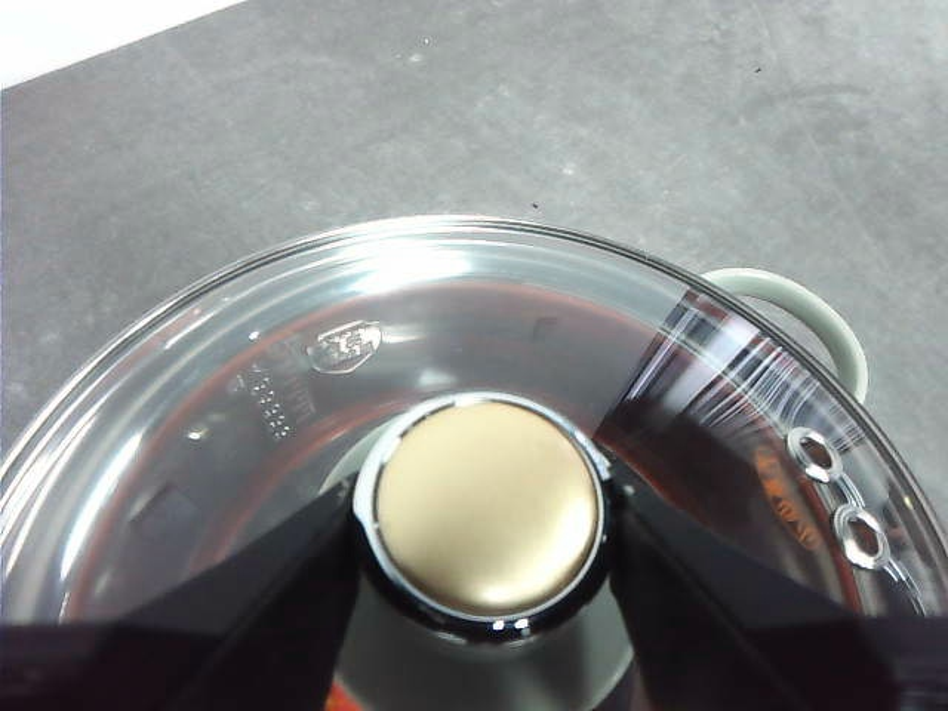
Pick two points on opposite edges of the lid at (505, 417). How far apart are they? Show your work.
Physical size ~ 20.3 cm
Opposite edges: (36, 421), (864, 414)
Size in the image = sqrt((864 - 36)**2 + (421 - 414)**2) = 828 px
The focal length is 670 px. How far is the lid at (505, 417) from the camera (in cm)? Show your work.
Depth = focal length * physical size / size in the image = 670 * 20.3 / 828 = 16.4 cm
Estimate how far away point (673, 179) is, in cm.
44.8
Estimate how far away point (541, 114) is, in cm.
47.3
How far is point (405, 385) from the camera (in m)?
0.19
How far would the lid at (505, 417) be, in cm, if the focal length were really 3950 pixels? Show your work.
Depth = focal length * physical size / size in the image = 3950 * 20.3 / 828 = 96.8 cm
